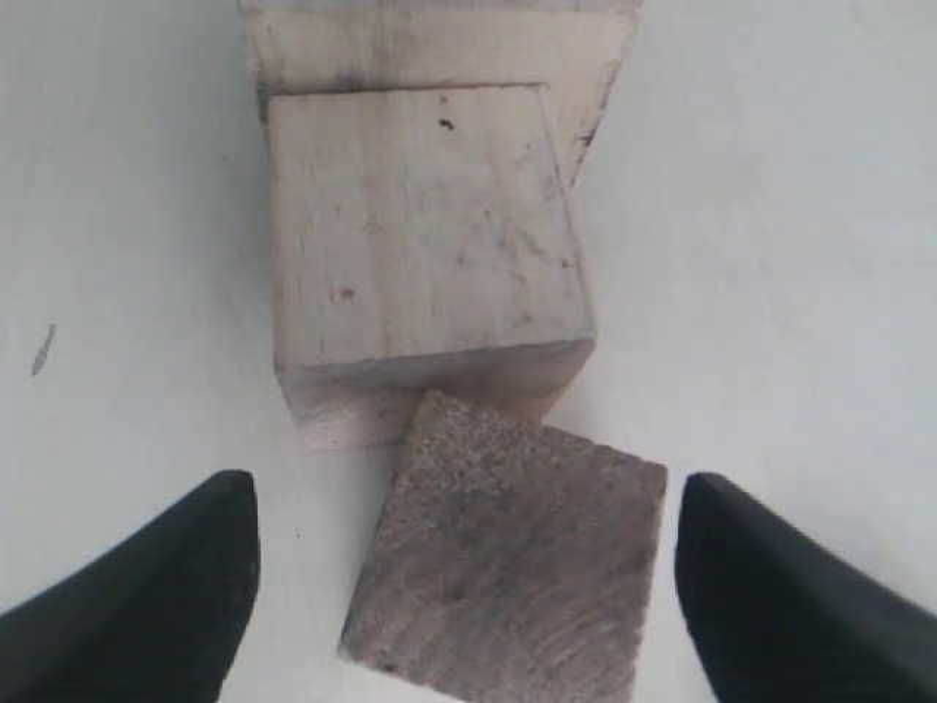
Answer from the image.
Relative to the gripper's fingertips, the small cube is positioned 0.3 in to the right, 0.3 in down and 0.1 in back.
